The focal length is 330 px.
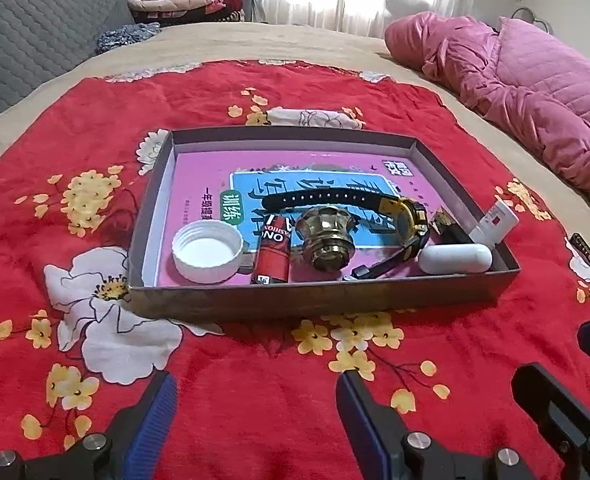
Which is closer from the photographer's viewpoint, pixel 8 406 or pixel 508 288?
pixel 8 406

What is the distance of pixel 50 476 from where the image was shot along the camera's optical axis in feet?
0.153

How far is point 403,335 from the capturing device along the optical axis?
0.218m

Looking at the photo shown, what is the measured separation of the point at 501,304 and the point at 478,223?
0.075m

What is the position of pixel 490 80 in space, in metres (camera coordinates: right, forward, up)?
(0.564, 0.725, 0.478)

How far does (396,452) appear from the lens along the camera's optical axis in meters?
0.067

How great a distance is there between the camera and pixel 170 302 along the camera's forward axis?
182 mm

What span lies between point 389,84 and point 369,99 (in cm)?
10.8

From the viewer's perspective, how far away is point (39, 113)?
47.0cm

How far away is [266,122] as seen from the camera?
426 mm

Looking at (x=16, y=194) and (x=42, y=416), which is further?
(x=16, y=194)

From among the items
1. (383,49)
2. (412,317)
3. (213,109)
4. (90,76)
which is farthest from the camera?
(383,49)

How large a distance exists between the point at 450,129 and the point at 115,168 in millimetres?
545

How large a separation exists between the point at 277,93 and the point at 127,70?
1.484 feet

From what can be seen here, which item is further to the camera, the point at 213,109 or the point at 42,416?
the point at 213,109

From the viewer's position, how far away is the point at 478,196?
14.24 inches

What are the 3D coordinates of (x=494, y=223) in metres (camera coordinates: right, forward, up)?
(0.173, 0.244, 0.021)

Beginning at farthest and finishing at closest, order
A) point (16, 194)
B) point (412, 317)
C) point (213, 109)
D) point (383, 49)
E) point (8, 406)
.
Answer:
point (383, 49) > point (213, 109) > point (16, 194) > point (412, 317) > point (8, 406)

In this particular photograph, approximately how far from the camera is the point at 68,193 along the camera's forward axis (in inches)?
10.68

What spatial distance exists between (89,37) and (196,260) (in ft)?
4.391

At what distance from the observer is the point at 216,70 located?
1.906ft

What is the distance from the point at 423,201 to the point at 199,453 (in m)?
0.312

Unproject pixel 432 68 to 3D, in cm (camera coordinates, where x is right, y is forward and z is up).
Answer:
(44.1, 85.9, 55.2)
